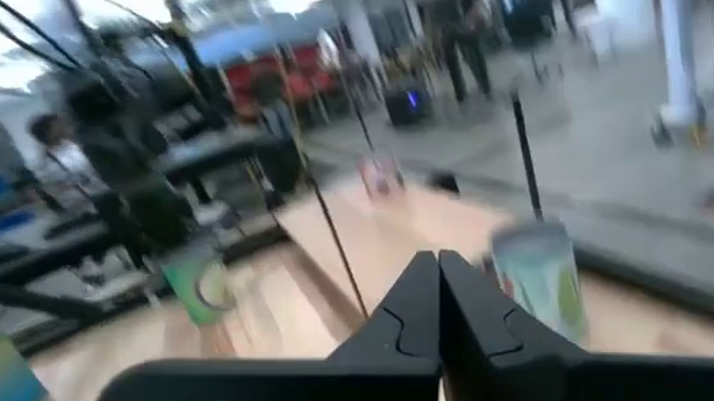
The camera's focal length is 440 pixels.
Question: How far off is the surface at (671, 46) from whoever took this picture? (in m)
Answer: ~2.75 meters

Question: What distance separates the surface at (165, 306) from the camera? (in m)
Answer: ~0.68 meters

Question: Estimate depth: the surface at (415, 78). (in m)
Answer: ~4.70 meters

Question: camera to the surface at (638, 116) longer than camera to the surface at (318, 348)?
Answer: yes

